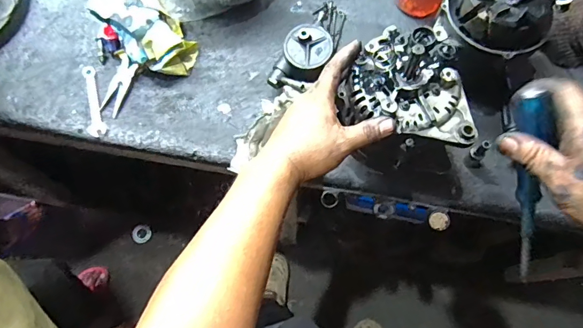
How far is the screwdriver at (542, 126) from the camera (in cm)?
38.2
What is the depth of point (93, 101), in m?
0.67
